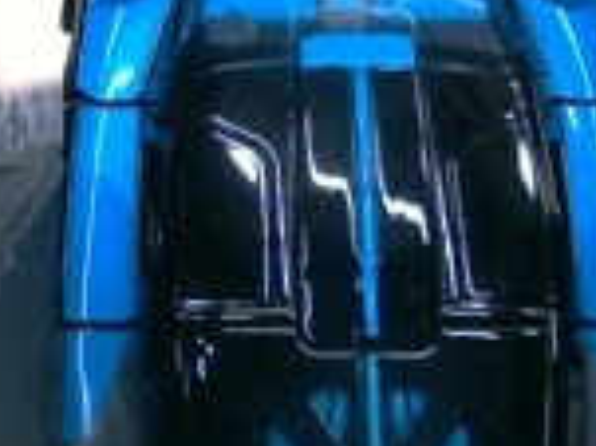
Depth to the toy car at (361, 73), please. I need it in cm.
8.2
How far does the point at (408, 132) lie from the point of view of this shot, in cm?
8.1
what's the gap in depth from the point at (282, 404) to the point at (25, 116)
I need it in cm.
4.9
Looking at this photo, what's the depth of the point at (9, 333), in cm?
7.1
Is the point at (151, 420) more than 10 centimetres from where the picture was taken? Reply YES or NO.
NO
